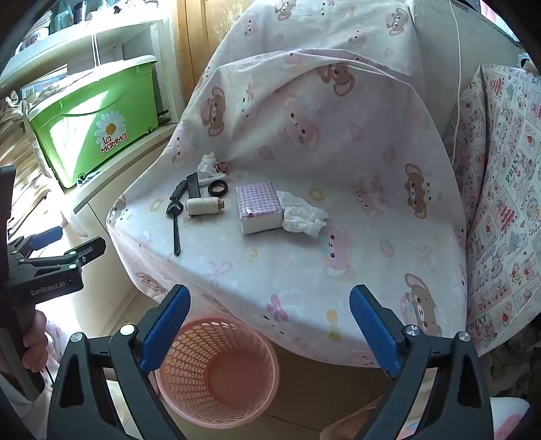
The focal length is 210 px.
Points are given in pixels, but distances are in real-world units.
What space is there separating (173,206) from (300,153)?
0.716 feet

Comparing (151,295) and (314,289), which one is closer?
(314,289)

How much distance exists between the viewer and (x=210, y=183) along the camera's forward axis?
1.109ft

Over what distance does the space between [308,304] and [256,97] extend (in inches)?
11.39

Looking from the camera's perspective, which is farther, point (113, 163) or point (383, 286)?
point (113, 163)

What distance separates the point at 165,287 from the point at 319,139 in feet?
1.450

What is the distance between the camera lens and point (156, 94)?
0.548m

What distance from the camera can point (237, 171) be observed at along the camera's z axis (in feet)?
1.212

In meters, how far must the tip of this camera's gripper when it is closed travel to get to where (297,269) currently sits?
0.097

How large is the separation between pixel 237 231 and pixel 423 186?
0.301 meters

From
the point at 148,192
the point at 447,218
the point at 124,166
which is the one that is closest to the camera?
the point at 447,218

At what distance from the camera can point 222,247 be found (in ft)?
0.814

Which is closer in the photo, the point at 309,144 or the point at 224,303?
the point at 224,303

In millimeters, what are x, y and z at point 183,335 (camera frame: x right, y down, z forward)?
(-187, 230, 376)

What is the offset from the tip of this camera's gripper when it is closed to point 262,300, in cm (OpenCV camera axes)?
(-0.9, 3.5, 6.8)

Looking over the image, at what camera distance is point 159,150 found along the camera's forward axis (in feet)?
1.882

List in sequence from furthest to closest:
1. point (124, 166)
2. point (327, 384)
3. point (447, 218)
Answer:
point (124, 166)
point (327, 384)
point (447, 218)

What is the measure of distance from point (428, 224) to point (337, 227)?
0.161 meters

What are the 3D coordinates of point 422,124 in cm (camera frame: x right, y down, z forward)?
(22.5, -15.4, 21.8)

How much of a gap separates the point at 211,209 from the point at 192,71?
2.376 feet

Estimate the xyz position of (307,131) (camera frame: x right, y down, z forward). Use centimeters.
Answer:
(5.5, -14.2, 28.1)

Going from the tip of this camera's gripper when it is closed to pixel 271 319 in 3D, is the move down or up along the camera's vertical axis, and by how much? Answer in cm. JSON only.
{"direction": "down", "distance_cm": 5.4}

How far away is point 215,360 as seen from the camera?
488 mm

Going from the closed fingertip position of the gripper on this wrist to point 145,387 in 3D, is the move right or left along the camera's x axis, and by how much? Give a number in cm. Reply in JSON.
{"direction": "left", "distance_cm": 3.8}

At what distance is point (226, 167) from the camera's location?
366 mm

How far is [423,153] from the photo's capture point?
0.789 feet

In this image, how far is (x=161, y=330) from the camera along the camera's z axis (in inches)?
2.77
